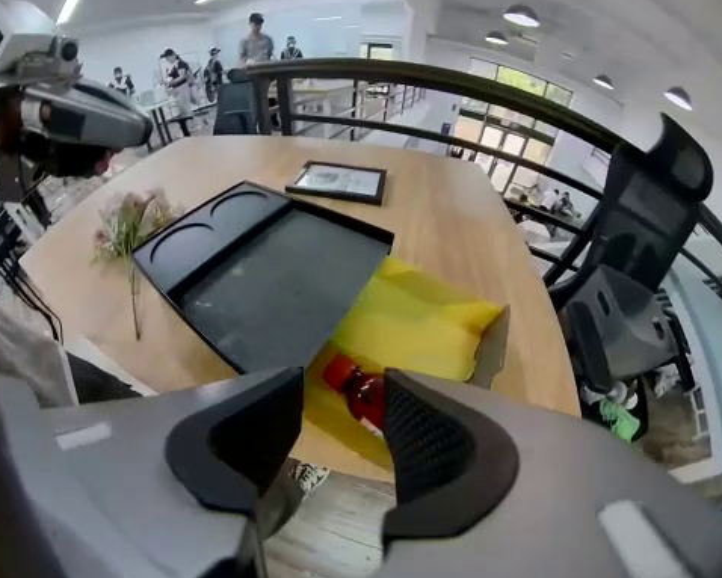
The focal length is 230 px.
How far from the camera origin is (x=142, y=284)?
10.18 inches

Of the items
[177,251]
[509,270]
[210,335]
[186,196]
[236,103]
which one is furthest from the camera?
[236,103]

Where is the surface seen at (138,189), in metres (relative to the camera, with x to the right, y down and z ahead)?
(-0.635, -0.269, 0.437)

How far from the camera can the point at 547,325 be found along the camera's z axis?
290 millimetres

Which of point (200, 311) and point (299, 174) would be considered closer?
point (200, 311)

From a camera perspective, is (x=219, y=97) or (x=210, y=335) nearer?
(x=210, y=335)

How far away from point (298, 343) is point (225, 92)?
2256 mm

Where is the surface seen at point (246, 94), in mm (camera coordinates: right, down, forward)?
(-858, -1482, 1242)

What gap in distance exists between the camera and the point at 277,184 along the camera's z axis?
0.460 m

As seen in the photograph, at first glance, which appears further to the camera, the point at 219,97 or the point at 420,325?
the point at 219,97

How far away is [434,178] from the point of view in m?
0.535

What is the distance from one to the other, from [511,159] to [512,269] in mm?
648

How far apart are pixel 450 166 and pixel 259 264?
0.638 meters

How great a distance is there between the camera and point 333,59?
1.973 ft

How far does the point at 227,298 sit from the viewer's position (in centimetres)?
19.6

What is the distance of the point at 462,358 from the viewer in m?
0.252

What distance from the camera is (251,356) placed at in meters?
0.168

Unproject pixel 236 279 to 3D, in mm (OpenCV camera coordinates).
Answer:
(-126, -7, 210)

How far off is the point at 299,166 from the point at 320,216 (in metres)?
0.353

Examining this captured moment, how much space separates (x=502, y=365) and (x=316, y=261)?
0.209m

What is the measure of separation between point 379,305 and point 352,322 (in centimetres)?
4.1

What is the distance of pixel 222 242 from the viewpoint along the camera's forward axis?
0.222m

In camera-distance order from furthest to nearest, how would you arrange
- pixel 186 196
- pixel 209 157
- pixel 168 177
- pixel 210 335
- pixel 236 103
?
pixel 236 103, pixel 209 157, pixel 168 177, pixel 186 196, pixel 210 335
